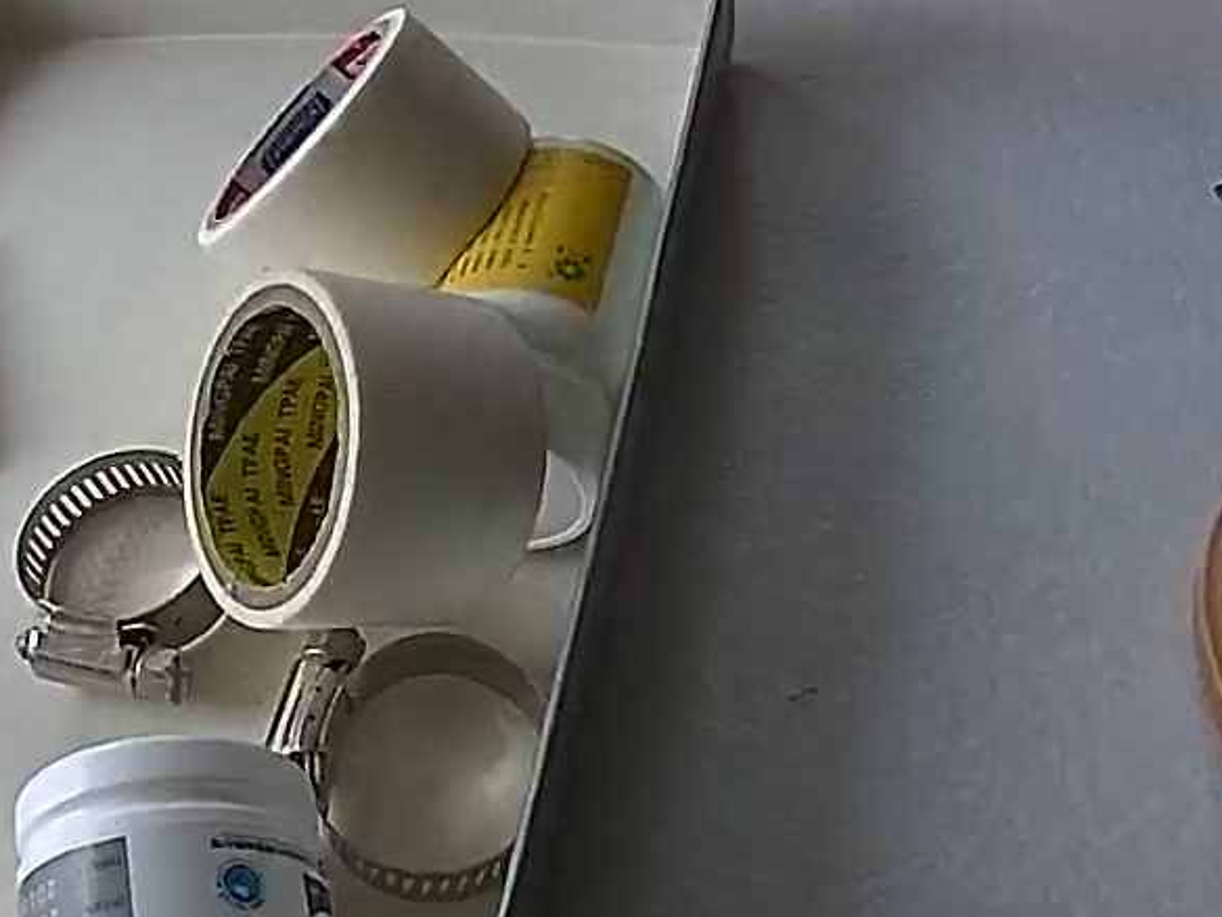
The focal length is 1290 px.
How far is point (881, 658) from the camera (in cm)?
18.9
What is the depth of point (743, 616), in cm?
19.5
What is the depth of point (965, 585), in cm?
19.3
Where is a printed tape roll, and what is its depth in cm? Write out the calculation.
Location: (369, 432)
Edge pixels: (372, 279), (372, 627)
Size in pixels = 627 − 279 = 348 px
Actual size ≈ 4.4 cm
Depth = focal length × actual size / size in pixels = 1290 × 4.4 / 348 = 16.3 cm
